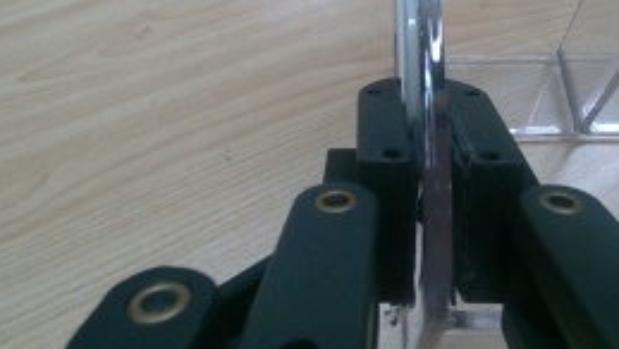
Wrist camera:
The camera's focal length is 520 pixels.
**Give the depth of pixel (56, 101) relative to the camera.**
26.2 centimetres.

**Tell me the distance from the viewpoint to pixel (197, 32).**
27.1 centimetres.

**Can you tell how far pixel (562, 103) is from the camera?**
22.3 centimetres.

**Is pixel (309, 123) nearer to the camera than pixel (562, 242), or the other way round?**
Pixel (562, 242).

